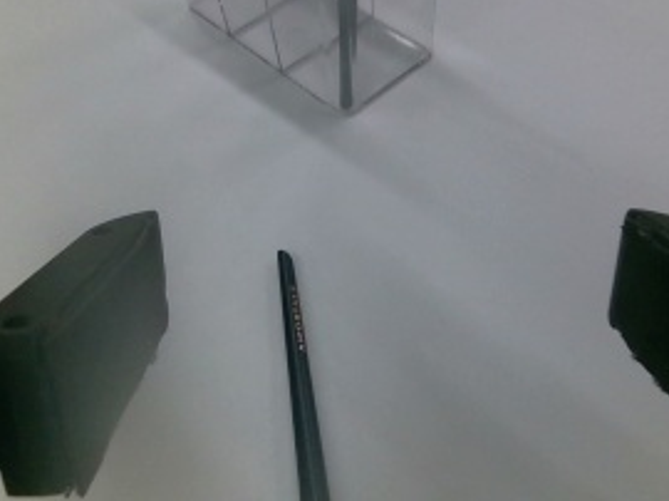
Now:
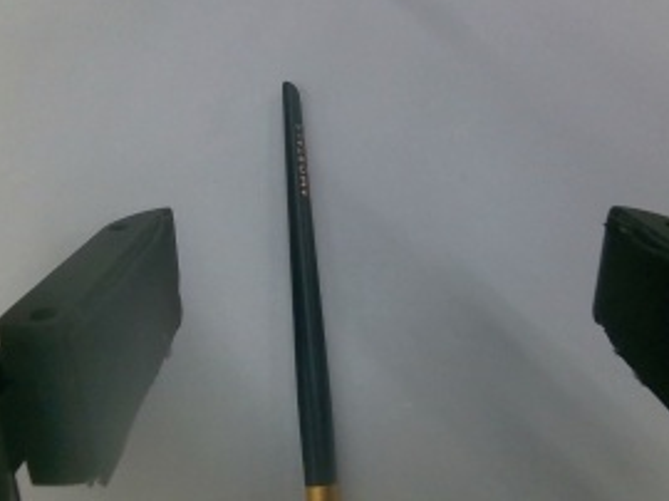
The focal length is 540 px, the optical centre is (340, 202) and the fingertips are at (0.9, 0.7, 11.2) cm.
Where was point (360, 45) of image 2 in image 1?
[341, 214]
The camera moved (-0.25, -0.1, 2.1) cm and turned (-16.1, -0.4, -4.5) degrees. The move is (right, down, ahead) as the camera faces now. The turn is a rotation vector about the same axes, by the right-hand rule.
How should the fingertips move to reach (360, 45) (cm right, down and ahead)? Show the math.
Same point in image 1: (341, 214)
Lens distortion: small
Corrected for the turn = (341, 214) rotated by (16.1, 0.4, 4.5) degrees = (350, 59)
Shift in y = 59 - 45 = 14 px
Pixels from centre = 59 - 202 = -143 px
Depth = (focal length * move down - pixels from centre * move ahead) / shift = (540 * (-0.1) - (-143) * 2.1) / 14 = (-54 - (-300.3)) / 14 = 246.3 / 14 = 17.6 cm
Right of the camera = (x - centre x) * depth / focal length = (360 - 340) * 17.6 / 540 = 0.7 cm
Down from the camera = (y - centre y) * depth / focal length = (45 - 202) * 17.6 / 540 = -5.1 cm
Offset = (right, down, depth) - fingertips = (0.7, -5.1, 17.6) - (0.9, 0.7, 11.2) = (-0.2, -5.8, 6.4) cm
Between the fingers? no
